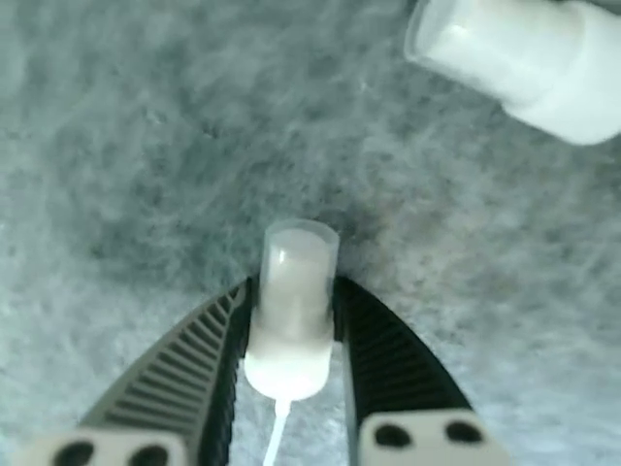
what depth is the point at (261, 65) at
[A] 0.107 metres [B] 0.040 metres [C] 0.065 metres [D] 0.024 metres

A

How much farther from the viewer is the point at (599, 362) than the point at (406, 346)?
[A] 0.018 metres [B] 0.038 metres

B

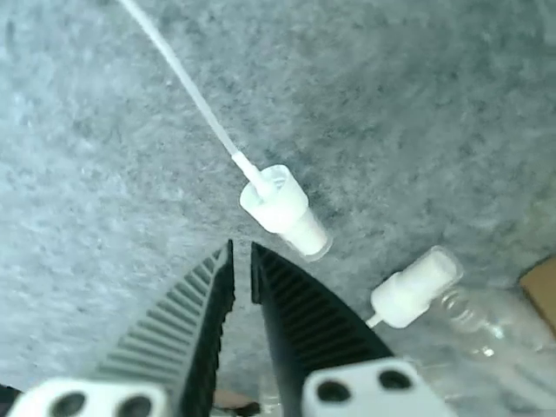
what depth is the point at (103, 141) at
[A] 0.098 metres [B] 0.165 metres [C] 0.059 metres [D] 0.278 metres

B

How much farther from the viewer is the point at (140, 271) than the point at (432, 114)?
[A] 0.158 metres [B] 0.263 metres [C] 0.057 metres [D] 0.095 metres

C

